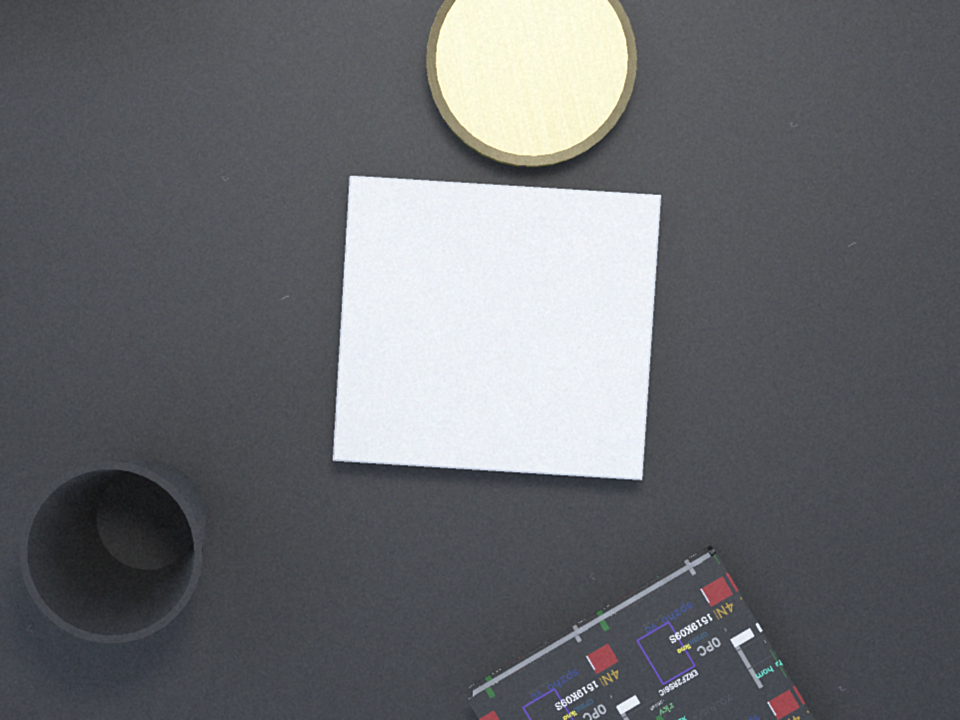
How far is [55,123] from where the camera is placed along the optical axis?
1.055m

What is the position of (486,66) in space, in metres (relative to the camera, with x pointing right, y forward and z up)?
(0.003, 1.019, 0.118)

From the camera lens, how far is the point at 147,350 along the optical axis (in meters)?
1.060

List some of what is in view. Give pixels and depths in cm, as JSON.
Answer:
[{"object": "can", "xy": [531, 75], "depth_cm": 101.9}]

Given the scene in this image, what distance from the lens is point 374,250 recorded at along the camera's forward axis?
1.028 metres

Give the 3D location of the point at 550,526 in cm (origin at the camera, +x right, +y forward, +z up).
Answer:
(3.0, 106.5, -7.0)

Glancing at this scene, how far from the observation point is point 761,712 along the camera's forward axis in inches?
41.03

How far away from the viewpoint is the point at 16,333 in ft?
3.478

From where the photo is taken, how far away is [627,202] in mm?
1027

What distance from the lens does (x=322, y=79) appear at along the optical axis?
3.458 ft

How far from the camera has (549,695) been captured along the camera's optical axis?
1.042m

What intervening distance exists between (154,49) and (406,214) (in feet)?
0.424

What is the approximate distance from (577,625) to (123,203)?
26.0cm

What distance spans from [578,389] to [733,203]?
10.5 cm

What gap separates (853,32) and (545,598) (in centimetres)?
26.9
